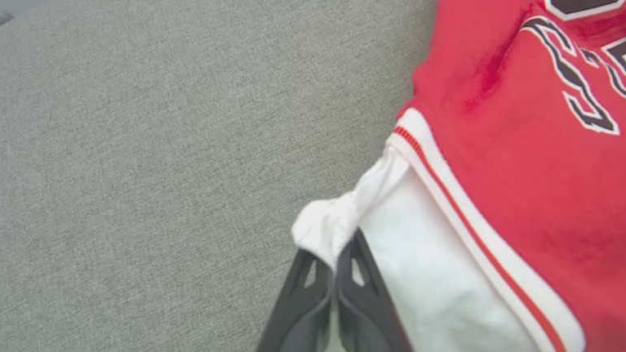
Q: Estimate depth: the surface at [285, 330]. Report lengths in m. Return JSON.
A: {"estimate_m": 0.072}
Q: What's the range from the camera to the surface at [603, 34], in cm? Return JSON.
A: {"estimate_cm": 21.7}
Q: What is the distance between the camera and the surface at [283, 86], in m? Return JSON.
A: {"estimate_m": 0.252}
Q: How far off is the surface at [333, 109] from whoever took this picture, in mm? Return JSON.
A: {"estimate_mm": 239}
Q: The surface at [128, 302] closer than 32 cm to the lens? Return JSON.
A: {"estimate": true}
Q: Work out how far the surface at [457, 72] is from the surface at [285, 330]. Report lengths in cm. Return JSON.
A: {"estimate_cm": 16.9}
